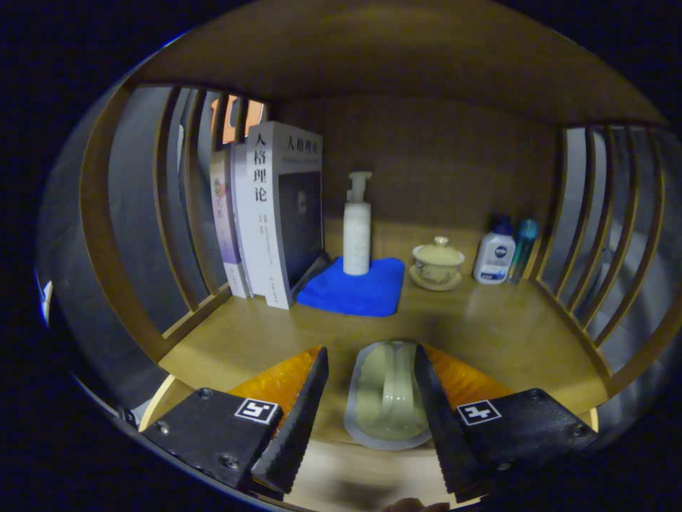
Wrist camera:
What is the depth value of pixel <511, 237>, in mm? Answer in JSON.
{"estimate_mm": 309}

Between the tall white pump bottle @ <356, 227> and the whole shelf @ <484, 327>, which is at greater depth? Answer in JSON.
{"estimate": "tall white pump bottle"}

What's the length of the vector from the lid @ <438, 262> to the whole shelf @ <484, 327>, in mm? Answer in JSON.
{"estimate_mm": 129}

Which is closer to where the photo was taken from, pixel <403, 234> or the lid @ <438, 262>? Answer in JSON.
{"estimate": "lid @ <438, 262>"}

